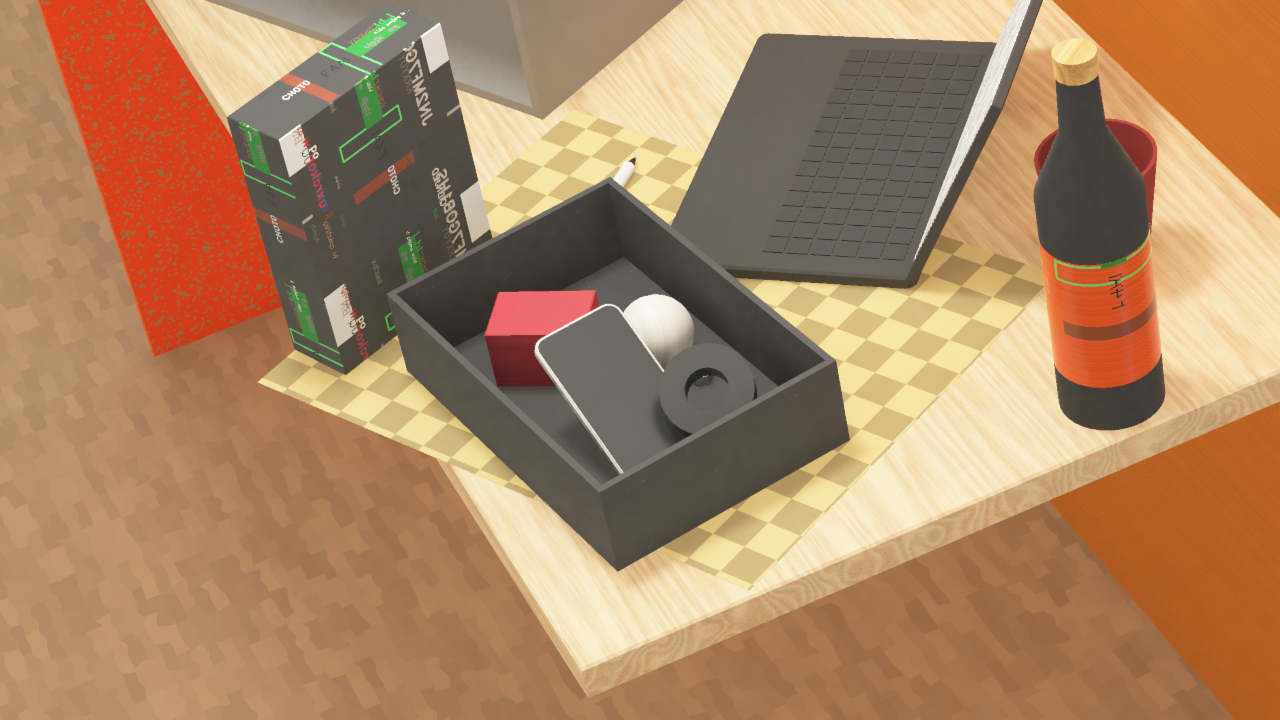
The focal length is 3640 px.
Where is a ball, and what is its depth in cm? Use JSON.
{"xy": [661, 326], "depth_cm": 265.3}
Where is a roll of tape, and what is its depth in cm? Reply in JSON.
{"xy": [695, 369], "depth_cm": 258.9}
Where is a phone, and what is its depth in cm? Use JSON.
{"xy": [610, 385], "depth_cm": 260.7}
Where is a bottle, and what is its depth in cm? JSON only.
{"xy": [1096, 259], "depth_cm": 246.5}
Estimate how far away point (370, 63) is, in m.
2.669
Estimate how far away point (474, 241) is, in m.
2.809
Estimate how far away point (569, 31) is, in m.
2.960
